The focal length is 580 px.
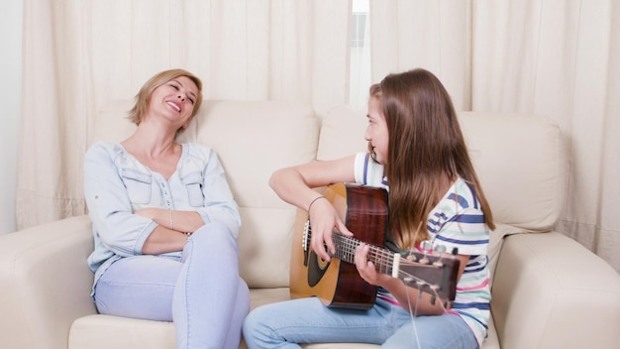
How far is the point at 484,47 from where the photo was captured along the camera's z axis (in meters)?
2.14

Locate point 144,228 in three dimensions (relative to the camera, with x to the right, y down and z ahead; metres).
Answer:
(-0.47, 0.15, 1.62)

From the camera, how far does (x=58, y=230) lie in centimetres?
167

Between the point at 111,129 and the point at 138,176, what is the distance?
35 cm

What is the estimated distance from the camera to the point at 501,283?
162 centimetres

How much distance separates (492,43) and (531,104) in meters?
0.27

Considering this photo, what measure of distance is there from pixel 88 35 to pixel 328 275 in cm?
159

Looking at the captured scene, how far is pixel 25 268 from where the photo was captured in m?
1.39

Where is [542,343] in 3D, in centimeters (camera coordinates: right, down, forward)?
(52, 38, 128)

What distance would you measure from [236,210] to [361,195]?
1.81 ft

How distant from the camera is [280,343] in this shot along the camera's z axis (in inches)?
53.6

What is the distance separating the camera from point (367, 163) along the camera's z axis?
1546 mm

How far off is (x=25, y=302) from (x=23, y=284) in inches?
1.8

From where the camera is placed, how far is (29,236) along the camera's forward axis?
156 centimetres

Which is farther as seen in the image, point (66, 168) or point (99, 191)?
point (66, 168)

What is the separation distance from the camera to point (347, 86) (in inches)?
88.4

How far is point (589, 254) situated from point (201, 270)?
3.27ft

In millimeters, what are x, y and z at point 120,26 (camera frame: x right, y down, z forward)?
(-776, -606, 2359)

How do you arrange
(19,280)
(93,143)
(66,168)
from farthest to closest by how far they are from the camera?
1. (66,168)
2. (93,143)
3. (19,280)

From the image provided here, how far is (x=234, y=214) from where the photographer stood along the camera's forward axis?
1.78 meters

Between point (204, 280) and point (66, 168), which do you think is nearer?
point (204, 280)

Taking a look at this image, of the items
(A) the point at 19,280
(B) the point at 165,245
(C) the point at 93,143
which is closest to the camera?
(A) the point at 19,280
